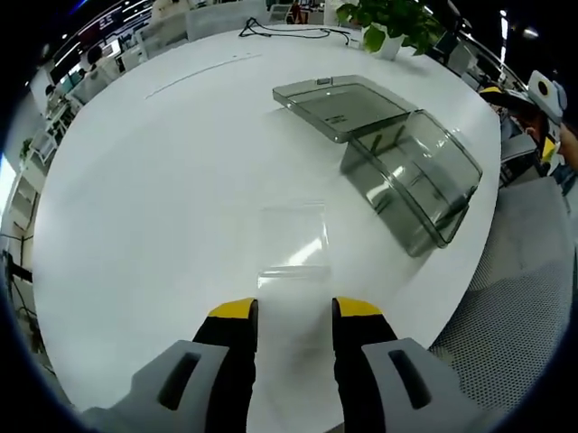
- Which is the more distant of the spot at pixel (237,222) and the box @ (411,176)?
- The box @ (411,176).
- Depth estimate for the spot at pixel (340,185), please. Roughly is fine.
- 17 centimetres.
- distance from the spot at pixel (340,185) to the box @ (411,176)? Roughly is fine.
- 9 centimetres.
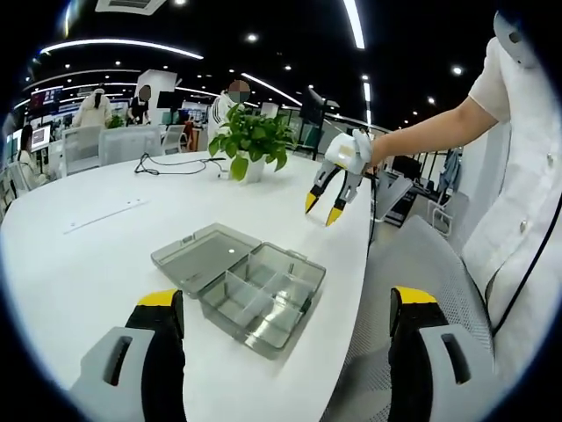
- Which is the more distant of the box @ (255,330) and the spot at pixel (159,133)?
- The spot at pixel (159,133).
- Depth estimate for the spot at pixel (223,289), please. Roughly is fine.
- 23 centimetres.
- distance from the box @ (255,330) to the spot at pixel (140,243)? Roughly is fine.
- 27 centimetres.
